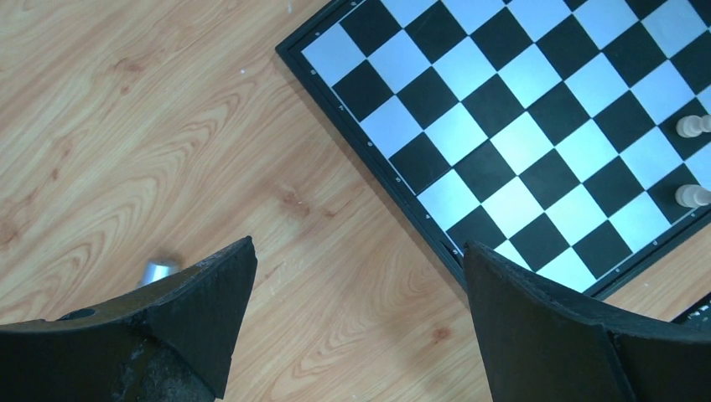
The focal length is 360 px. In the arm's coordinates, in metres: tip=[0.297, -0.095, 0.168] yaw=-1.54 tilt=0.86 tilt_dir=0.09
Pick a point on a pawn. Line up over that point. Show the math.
Pawn: at (692, 194)
Going straight down, the gripper lands at: (370, 219)
Gap right in the image ~ 0.240 m
Gap up in the image ~ 0.026 m
Image right, in the arm's axes = (cos(yaw), sin(yaw)) = (cos(-1.54), sin(-1.54)) = (0.031, -1.000)
Image up, in the arm's axes = (-sin(yaw), cos(yaw)) = (1.000, 0.031)
Move = gap right * image right + gap up * image up = 0.240 * (0.031, -1.000) + 0.026 * (1.000, 0.031) = (0.033, -0.239) m
Goal = tip + move = (0.297, -0.095) + (0.033, -0.239) = (0.330, -0.334) m
Distance to move = sqrt(0.033**2 + (-0.239)**2) = 0.241 m
Lined up already (within 0.02 m)? 0.241 >= 0.02, so no
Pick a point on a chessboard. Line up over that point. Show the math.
Chessboard: at (505, 105)
Going straight down, the gripper lands at: (370, 219)
Gap right in the image ~ 0.102 m
Gap up in the image ~ 0.092 m
Image right, in the arm's axes = (cos(yaw), sin(yaw)) = (cos(-1.54), sin(-1.54)) = (0.031, -1.000)
Image up, in the arm's axes = (-sin(yaw), cos(yaw)) = (1.000, 0.031)
Move = gap right * image right + gap up * image up = 0.102 * (0.031, -1.000) + 0.092 * (1.000, 0.031) = (0.095, -0.099) m
Goal = tip + move = (0.297, -0.095) + (0.095, -0.099) = (0.392, -0.194) m
Distance to move = sqrt(0.095**2 + (-0.099)**2) = 0.137 m
Lined up already (within 0.02 m)? 0.137 >= 0.02, so no
